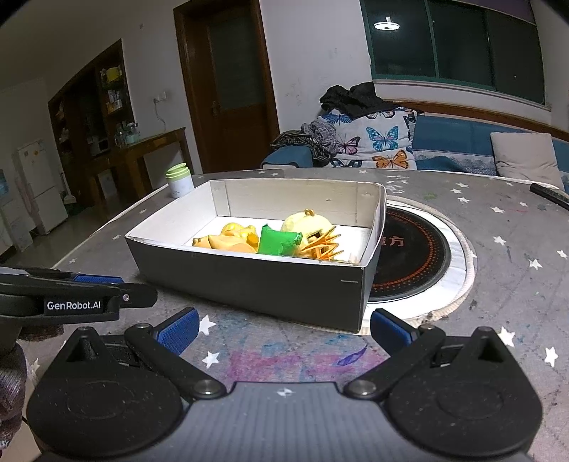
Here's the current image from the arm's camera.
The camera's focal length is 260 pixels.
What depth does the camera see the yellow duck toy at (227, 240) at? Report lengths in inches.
The yellow duck toy at (227, 240) is at a depth of 10.4 inches.

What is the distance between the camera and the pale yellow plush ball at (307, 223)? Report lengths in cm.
The camera sees the pale yellow plush ball at (307, 223) at a depth of 27.7 centimeters.

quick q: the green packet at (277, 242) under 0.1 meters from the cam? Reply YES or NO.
NO

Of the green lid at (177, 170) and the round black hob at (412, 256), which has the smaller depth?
Comparing how far the green lid at (177, 170) and the round black hob at (412, 256) are from the camera, the nearer is the round black hob.

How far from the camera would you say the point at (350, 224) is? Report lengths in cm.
The point at (350, 224) is at a depth of 36.4 centimeters.

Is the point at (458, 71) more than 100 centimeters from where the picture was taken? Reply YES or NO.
YES

